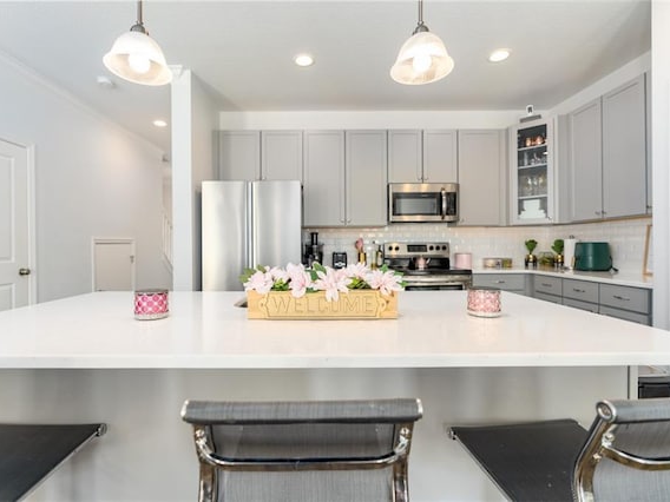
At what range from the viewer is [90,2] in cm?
199

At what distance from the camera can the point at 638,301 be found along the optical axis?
7.74 ft

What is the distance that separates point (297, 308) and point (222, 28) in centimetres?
208

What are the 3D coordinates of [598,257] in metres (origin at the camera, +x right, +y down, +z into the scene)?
(2.27, 0.06, 3.16)

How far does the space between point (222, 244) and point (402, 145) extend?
2.10 m

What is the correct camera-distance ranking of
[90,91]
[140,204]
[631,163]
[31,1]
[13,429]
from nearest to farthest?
[13,429] < [31,1] < [631,163] < [90,91] < [140,204]

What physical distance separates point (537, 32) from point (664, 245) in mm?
1561

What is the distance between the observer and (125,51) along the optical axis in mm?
1297

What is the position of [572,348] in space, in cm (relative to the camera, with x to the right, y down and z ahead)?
(56, 23, 87)

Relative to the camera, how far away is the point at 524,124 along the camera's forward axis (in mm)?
3565

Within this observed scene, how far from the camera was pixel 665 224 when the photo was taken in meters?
2.02

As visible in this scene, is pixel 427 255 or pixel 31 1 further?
pixel 427 255

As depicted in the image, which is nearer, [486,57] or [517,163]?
[486,57]

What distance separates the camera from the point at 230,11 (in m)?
2.11

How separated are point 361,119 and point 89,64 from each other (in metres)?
2.50

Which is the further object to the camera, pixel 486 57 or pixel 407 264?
pixel 407 264

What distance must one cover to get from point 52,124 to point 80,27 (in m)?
1.31

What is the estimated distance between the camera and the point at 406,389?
1.12 m

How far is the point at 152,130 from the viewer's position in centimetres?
425

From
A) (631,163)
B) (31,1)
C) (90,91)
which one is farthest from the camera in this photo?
(90,91)

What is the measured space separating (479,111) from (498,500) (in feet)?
12.0

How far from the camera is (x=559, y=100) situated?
11.9 ft

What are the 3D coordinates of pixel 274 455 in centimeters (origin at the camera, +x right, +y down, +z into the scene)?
(-11, 37, 63)
